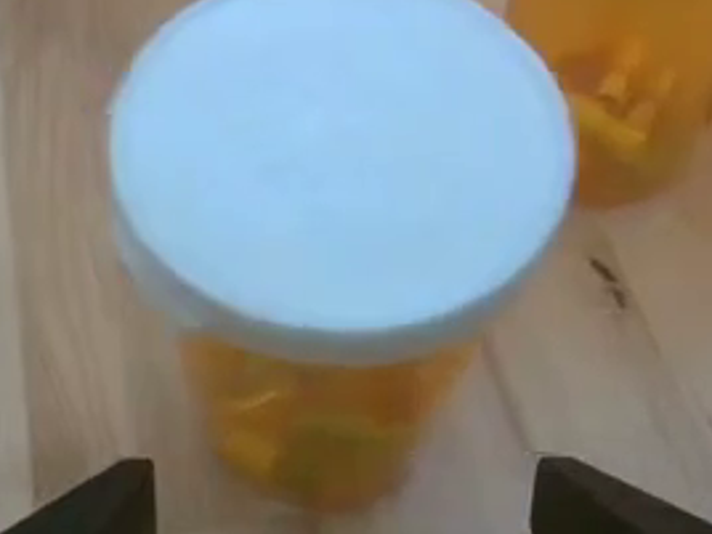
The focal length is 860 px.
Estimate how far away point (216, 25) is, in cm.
8.9
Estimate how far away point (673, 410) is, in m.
0.139
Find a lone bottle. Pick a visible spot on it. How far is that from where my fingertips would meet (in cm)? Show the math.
Where the fingertips would meet: at (345, 488), depth ≈ 10.9 cm
Lone bottle: at (338, 152), depth ≈ 8.1 cm
Forward = object depth - fingertip depth = 8.1 - 10.9 = -2.8 cm
Right of the fingertips ≈ -0.3 cm
Down from the fingertips ≈ -3.6 cm
Total distance = √(forward² + right² + down²) = √((-2.8)² + (-0.3)² + (-3.6)²) = 4.6 cm
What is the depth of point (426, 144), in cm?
8.1
